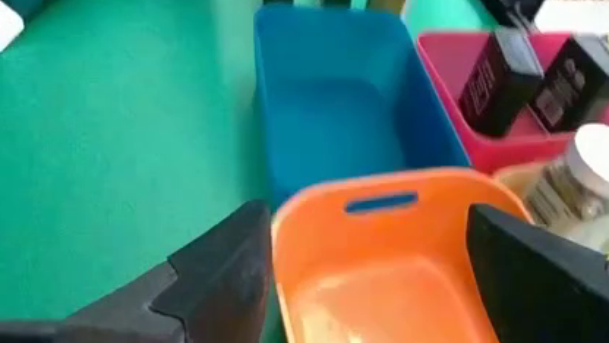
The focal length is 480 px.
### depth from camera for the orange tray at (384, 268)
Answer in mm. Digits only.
317

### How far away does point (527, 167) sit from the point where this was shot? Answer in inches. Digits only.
11.8

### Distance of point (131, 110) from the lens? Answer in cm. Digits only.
37.9

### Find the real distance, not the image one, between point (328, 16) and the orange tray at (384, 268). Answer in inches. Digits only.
8.2

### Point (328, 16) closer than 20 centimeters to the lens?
No.

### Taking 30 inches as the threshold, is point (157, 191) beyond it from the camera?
No.

